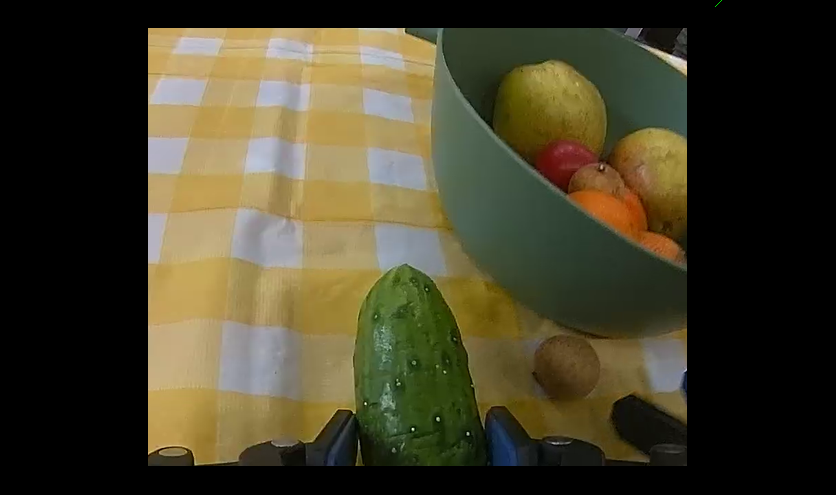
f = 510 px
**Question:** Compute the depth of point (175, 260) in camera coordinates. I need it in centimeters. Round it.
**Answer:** 19 centimetres

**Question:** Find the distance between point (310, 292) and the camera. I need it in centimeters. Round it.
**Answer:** 20 centimetres

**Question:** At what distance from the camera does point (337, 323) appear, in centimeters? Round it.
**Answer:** 19 centimetres

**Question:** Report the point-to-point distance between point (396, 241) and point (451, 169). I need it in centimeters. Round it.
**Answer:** 5 centimetres

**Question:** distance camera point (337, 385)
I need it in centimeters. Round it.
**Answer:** 18 centimetres

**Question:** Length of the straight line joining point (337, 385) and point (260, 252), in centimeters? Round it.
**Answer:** 7 centimetres

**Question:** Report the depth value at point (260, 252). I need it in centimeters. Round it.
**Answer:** 20 centimetres

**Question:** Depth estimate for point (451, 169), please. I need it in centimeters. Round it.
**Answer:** 20 centimetres

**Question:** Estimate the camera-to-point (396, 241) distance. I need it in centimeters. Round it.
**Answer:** 23 centimetres

